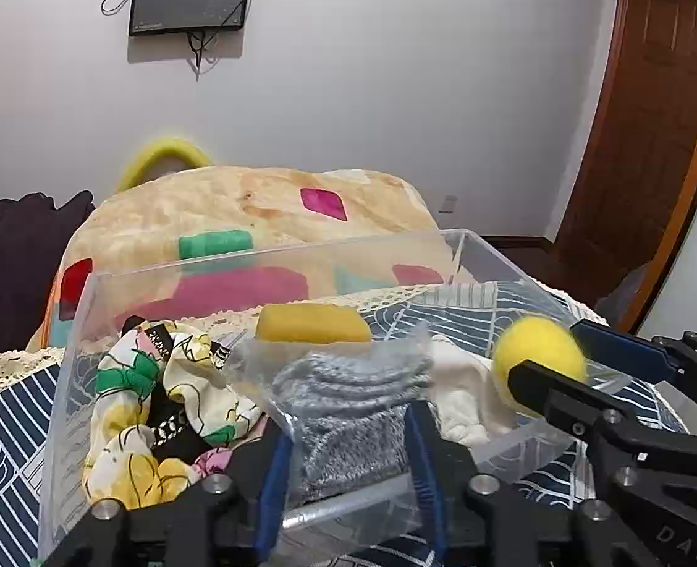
between the white cloth at x=466, y=394 and the yellow sponge at x=312, y=326 which is further from camera
=> the yellow sponge
What's the depth of the floral cloth at x=148, y=412 in this frame?
=> 0.123 m
The folded patchwork blanket at x=253, y=214 closer than 0.3 m to the lens?
=> no
Is the fuzzy yellow ball at x=540, y=350 or the point at x=94, y=161 the nearer one?
=> the fuzzy yellow ball at x=540, y=350
Is the point at x=184, y=91 more in the foreground than the point at x=199, y=462?
=> no
The point at x=432, y=195 closer than 4 m to the lens?
=> yes
Figure out whether the point at x=110, y=427 or the point at x=161, y=81 is nearer the camera.
=> the point at x=110, y=427
I'm wondering how far the yellow sponge at x=312, y=326 is from the white cloth at x=466, y=394.
=> 0.090 m
